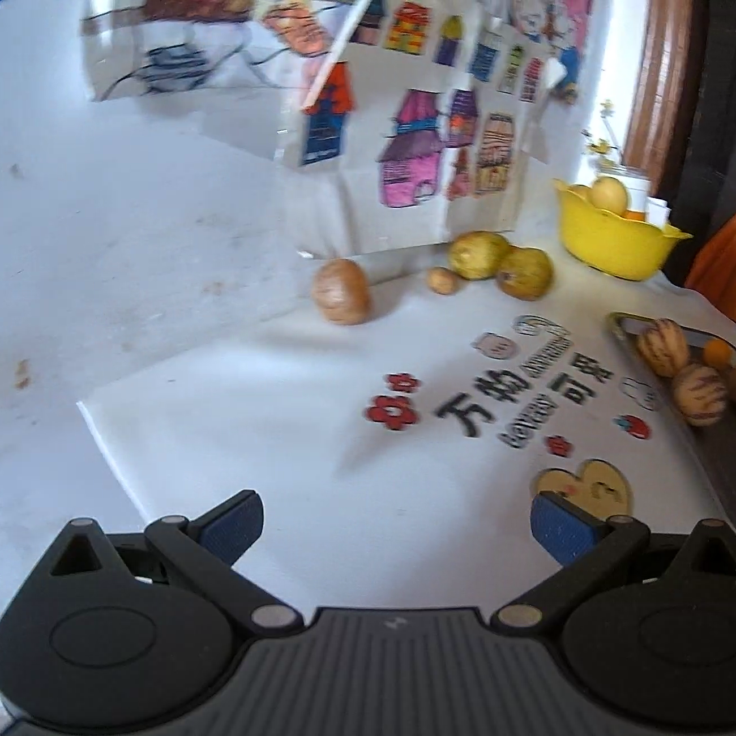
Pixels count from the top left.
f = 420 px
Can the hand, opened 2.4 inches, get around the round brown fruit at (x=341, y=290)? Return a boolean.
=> True
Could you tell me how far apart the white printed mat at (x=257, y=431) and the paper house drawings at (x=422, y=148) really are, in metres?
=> 0.278 metres or so.
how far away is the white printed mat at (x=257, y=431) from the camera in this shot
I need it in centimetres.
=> 22.2 centimetres.
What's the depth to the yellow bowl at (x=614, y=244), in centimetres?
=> Its depth is about 47.7 centimetres.
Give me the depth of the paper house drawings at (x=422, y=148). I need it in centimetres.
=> Around 32.7 centimetres.
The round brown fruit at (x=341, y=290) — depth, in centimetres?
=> The round brown fruit at (x=341, y=290) sits about 29.4 centimetres away.
